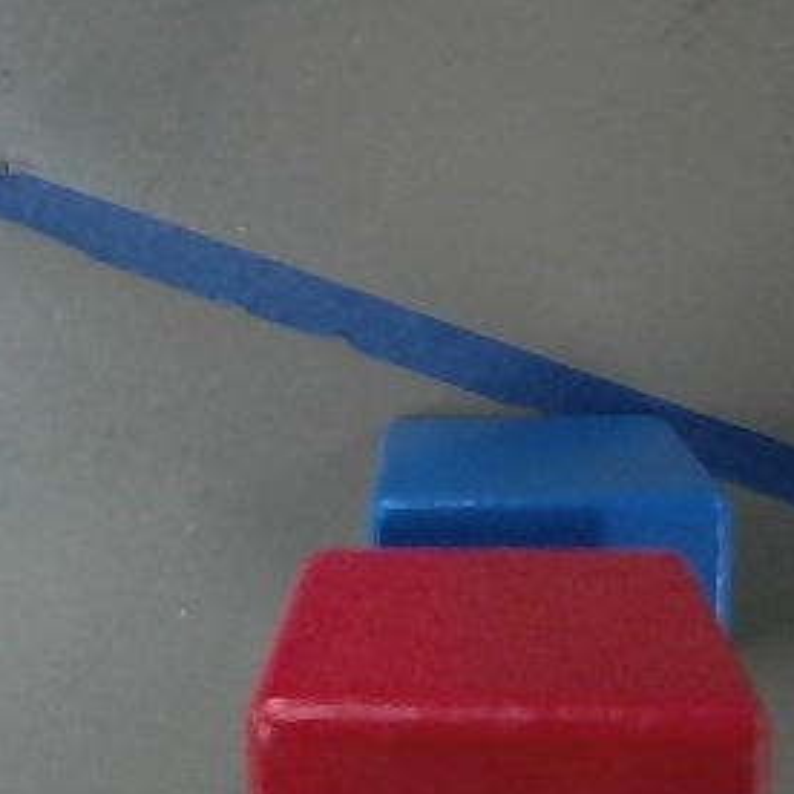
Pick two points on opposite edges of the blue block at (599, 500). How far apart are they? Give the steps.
Actual size ≈ 5.5 cm
Endpoints: (382, 452), (731, 530)
Size in pixels = √((731 − 382)² + (530 − 452)²) = 358 px
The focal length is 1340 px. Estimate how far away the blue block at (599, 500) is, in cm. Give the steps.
Depth = focal length × actual size ÷ size in pixels = 1340 × 5.5 ÷ 358 = 20.6 cm
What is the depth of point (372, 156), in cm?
22.0
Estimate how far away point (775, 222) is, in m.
0.221
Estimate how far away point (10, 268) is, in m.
0.226
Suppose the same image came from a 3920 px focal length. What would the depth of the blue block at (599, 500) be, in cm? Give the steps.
Depth = focal length × actual size ÷ size in pixels = 3920 × 5.5 ÷ 358 = 60.2 cm
